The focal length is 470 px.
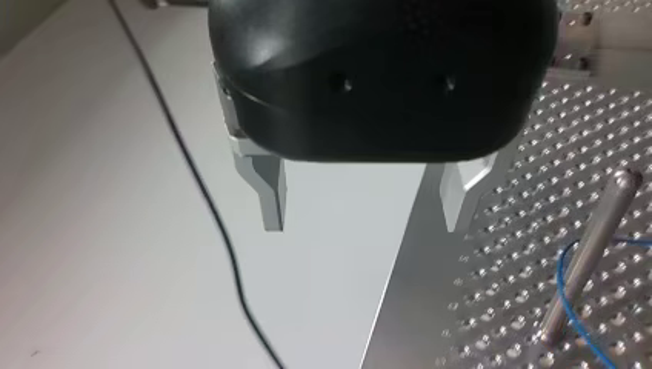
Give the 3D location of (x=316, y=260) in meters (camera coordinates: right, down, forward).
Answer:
(-0.013, 0.051, 0.383)

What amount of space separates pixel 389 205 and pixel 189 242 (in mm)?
188

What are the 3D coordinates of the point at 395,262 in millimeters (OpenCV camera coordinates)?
(50, 49, 362)

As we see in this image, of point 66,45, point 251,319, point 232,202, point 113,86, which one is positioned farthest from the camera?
point 66,45

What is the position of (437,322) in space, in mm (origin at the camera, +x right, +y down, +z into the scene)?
(74, 86, 328)

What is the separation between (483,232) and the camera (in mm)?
367

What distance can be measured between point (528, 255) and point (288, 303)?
0.605 ft

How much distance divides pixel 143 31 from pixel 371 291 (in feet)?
1.853

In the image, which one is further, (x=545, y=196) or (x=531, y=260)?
(x=545, y=196)

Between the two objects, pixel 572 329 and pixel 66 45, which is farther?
pixel 66 45

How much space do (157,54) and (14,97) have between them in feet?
0.702

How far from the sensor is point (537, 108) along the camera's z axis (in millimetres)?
439

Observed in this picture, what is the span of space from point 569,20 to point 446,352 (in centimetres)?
39.6

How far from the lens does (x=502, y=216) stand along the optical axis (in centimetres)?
37.3

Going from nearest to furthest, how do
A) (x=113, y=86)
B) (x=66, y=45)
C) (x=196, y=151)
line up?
(x=196, y=151), (x=113, y=86), (x=66, y=45)

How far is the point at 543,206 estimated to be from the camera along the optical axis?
14.67 inches

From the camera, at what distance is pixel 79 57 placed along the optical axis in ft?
2.287

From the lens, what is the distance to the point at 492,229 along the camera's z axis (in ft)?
1.209

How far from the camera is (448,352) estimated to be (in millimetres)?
313

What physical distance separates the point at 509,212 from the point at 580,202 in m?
0.055

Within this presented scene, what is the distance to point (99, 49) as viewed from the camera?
0.700 meters

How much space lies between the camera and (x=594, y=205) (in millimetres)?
366

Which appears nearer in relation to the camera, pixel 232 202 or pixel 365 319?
pixel 365 319
